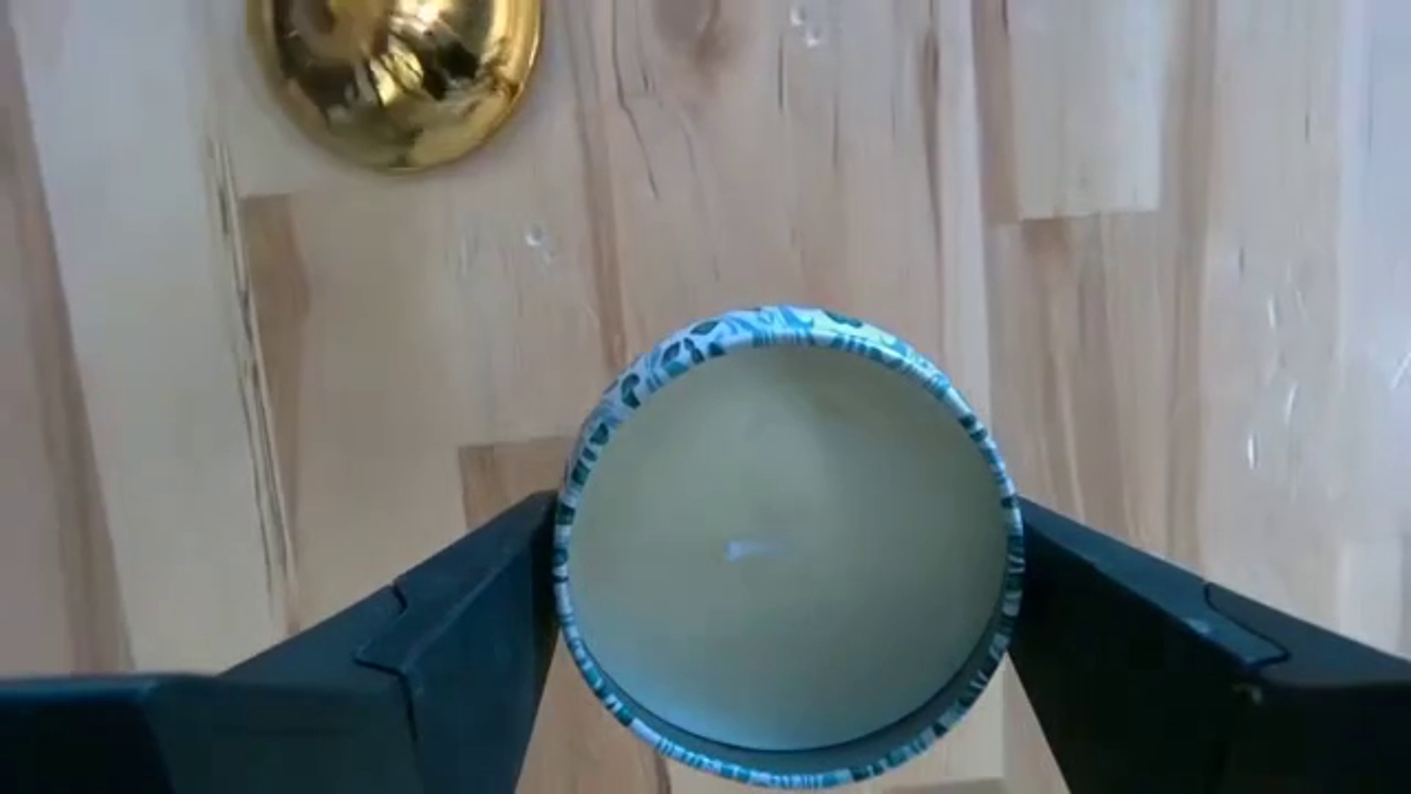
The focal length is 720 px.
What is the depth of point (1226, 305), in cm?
17.8
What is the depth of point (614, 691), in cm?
9.4
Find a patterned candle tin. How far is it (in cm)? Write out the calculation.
Pixel: (785, 543)
Edge pixels: (554, 546), (1024, 546)
Span in pixels = 1024 - 554 = 470 px
Real span ≈ 5.9 cm
Distance = focal length × real span / span in pixels = 720 × 5.9 / 470 = 9.0 cm
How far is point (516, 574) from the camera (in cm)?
8.2
